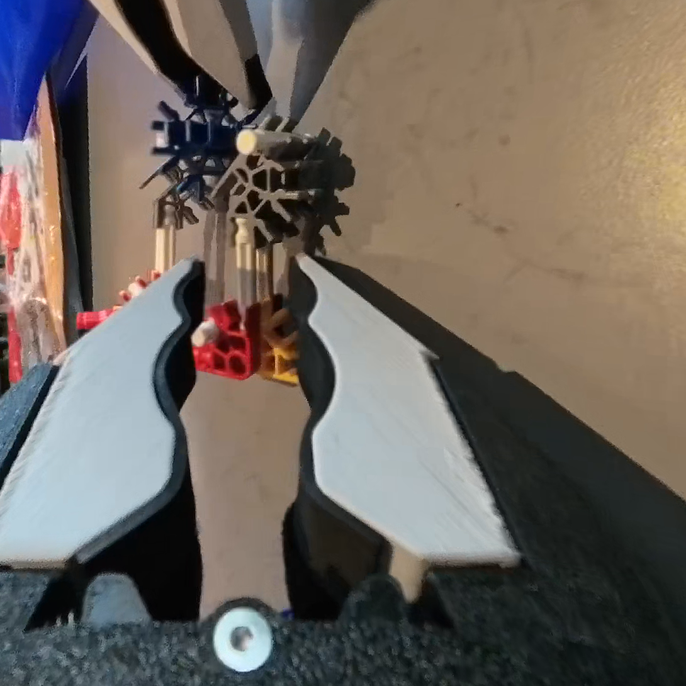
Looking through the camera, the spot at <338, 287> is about 11.7 cm away.
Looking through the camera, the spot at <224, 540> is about 19.9 cm away.
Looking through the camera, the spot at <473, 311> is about 11.5 cm away.
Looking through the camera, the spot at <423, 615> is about 6.9 cm away.
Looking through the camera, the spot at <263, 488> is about 17.7 cm away.
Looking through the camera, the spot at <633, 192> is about 9.2 cm away.
